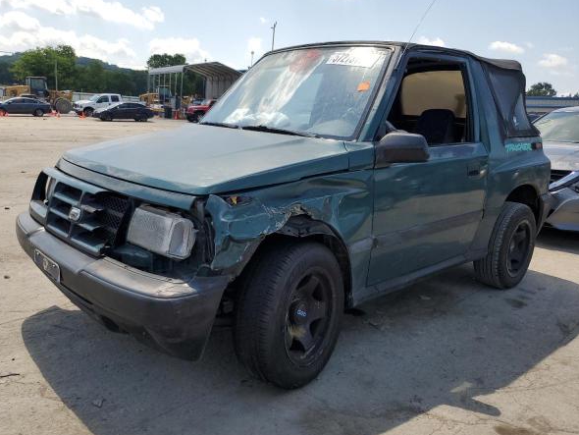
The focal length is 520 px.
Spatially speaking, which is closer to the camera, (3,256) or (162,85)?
(3,256)

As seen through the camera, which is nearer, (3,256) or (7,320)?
(7,320)

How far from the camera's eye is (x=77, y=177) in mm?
3025

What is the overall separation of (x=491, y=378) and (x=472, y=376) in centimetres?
11

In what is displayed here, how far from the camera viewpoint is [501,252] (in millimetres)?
4530

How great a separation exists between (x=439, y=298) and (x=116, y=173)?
117 inches

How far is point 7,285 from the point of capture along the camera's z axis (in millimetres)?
4079

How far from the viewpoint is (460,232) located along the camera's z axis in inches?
157

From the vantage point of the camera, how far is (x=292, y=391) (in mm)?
2897

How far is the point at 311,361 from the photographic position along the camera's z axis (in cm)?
294

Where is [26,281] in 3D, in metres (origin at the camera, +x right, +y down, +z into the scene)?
(-2.13, 0.52, 4.18)

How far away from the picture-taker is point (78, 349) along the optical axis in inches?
126

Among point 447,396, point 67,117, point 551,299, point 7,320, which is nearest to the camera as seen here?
point 447,396

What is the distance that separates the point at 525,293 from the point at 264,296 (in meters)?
3.21

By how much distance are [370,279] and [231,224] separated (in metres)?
1.25

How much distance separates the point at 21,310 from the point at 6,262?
42.3 inches

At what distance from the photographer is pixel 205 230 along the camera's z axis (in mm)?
2398

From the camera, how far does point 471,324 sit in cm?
400

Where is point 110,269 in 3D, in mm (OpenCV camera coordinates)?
(-870, 253, 2511)

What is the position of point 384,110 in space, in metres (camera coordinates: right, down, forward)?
(0.59, -0.67, 3.22)

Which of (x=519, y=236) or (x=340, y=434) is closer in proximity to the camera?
(x=340, y=434)

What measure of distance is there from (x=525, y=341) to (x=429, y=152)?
1616 mm

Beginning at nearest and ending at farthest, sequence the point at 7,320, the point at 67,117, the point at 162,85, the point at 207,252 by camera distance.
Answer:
the point at 207,252 < the point at 7,320 < the point at 67,117 < the point at 162,85
